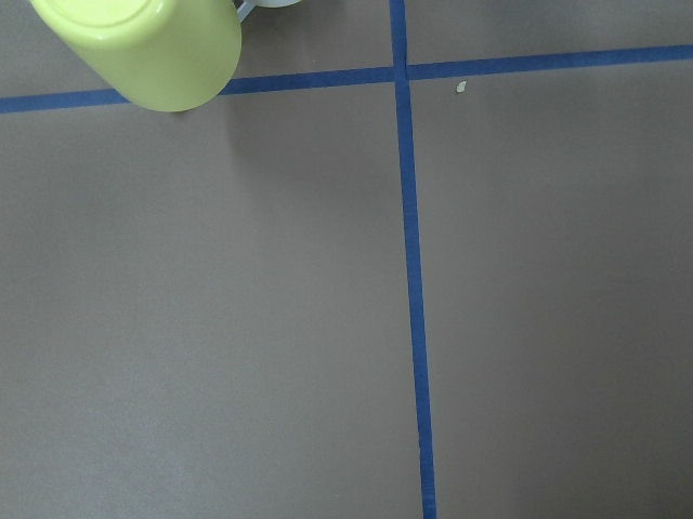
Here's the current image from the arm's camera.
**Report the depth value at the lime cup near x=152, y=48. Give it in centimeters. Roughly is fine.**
The lime cup near x=152, y=48 sits 19 centimeters from the camera.

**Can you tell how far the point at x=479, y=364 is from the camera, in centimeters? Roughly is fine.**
Along the camera's viewing axis, the point at x=479, y=364 is 36 centimeters out.

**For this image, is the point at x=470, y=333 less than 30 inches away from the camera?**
Yep.

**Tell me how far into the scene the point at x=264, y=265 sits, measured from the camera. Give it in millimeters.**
Along the camera's viewing axis, the point at x=264, y=265 is 349 millimeters out.

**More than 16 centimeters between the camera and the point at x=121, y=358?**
Yep.

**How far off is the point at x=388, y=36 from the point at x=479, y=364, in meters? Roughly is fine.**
distance from the point at x=479, y=364 to the point at x=388, y=36 is roughly 0.23 meters

